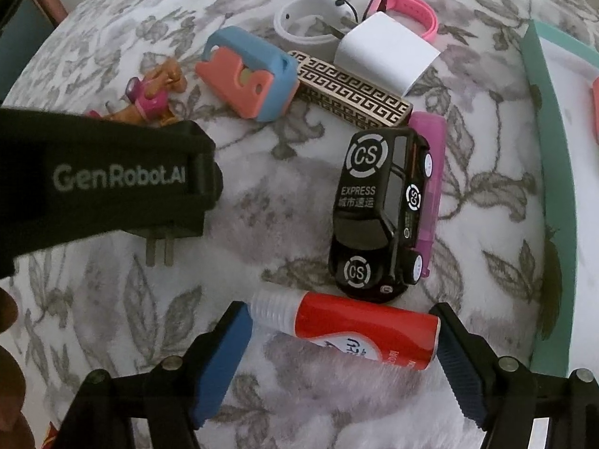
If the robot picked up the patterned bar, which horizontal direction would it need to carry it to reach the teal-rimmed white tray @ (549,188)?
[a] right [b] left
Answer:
a
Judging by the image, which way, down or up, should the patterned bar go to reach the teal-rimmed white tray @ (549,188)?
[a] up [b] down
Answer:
b
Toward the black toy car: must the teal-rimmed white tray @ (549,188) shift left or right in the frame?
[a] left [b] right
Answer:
a
